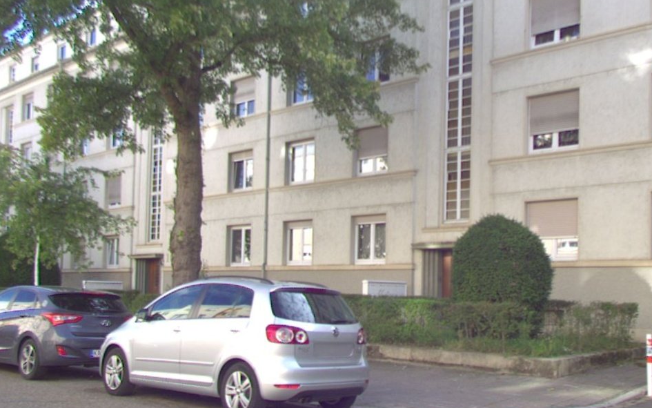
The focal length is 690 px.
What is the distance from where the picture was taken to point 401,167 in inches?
900

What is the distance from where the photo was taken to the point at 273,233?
2716cm

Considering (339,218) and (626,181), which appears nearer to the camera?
(626,181)

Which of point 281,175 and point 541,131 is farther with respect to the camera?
point 281,175

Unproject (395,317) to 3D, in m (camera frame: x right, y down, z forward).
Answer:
(1.41, 2.21, 13.64)

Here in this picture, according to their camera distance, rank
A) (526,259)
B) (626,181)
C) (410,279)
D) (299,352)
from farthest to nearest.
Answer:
1. (410,279)
2. (626,181)
3. (526,259)
4. (299,352)

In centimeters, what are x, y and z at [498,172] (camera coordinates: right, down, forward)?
(513, -90, 2032)

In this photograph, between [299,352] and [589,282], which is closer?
[299,352]

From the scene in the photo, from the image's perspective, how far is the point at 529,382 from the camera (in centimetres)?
1059

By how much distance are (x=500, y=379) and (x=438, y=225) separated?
11.3 m

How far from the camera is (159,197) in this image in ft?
110

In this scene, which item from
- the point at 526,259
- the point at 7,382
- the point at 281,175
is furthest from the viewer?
the point at 281,175

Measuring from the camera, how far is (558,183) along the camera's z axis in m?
18.9

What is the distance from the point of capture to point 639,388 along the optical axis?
9.98 m

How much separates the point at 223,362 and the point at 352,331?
1.49 meters

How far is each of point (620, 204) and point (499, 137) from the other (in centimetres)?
425

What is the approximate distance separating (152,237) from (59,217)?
10.9 m

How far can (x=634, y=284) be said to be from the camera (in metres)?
17.1

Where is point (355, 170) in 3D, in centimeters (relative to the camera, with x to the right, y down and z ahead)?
(108, -115, 2463)

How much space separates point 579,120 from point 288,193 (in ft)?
38.4

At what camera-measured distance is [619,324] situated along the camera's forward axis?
13.8 meters

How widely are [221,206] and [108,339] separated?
20.3m

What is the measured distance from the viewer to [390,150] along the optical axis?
2330cm
